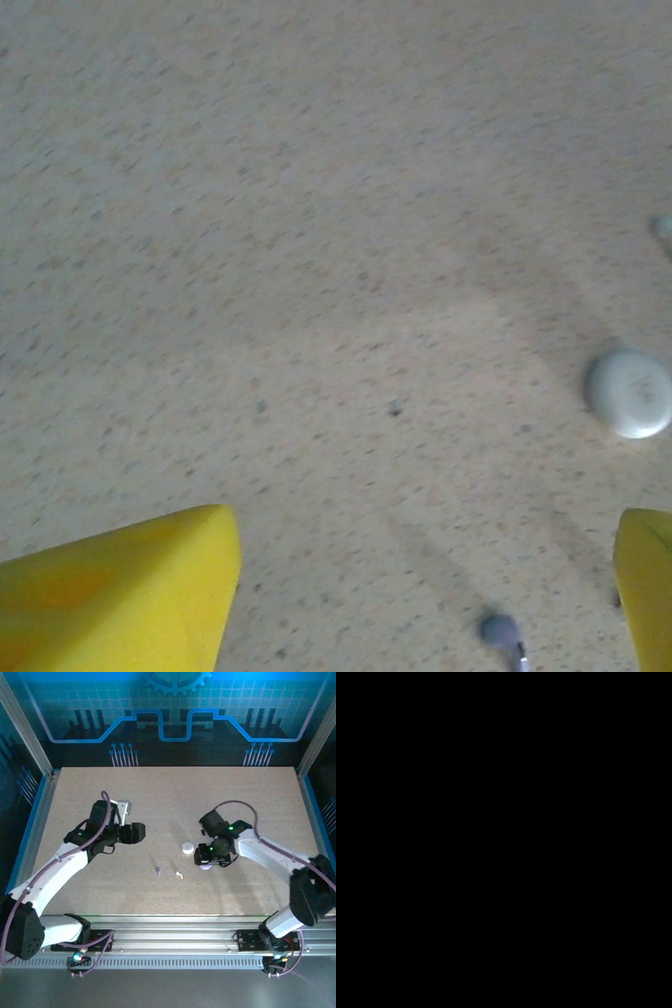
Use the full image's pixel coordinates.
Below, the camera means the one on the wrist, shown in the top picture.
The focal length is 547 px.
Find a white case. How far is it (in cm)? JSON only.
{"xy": [629, 394], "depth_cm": 29.2}
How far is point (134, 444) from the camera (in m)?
0.234
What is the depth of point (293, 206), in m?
0.288
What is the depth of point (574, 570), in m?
0.277
